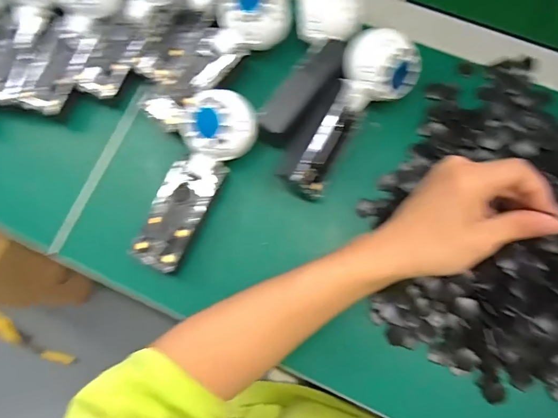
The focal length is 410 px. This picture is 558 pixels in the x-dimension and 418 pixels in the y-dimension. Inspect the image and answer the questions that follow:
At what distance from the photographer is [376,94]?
37.7 cm

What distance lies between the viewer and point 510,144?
0.361m

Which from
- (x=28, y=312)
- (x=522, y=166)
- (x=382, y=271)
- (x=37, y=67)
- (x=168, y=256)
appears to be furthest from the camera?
(x=28, y=312)

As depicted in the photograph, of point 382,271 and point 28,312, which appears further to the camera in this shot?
point 28,312

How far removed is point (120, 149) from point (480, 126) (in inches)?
14.15

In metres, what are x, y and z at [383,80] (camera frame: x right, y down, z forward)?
(0.093, -0.115, 0.359)

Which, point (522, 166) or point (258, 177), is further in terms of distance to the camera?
point (258, 177)

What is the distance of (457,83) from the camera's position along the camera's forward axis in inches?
15.61

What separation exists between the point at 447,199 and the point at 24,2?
1.509 feet

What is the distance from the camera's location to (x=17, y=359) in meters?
1.524

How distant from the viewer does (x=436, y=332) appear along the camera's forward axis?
0.346 m

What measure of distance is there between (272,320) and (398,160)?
7.70 inches

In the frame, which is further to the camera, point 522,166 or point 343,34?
point 343,34

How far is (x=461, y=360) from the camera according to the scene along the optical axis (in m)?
0.344

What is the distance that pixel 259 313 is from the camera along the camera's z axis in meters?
0.320

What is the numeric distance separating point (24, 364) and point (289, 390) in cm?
143.2

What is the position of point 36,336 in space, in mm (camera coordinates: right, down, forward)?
(-658, 346, 1154)

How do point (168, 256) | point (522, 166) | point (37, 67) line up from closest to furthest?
point (522, 166), point (168, 256), point (37, 67)

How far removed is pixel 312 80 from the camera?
37.0cm

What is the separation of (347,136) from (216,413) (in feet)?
0.875

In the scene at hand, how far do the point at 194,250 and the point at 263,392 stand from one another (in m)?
0.222

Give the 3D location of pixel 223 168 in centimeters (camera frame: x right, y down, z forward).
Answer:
(-5.3, -3.9, 39.7)

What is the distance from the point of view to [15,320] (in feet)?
3.743
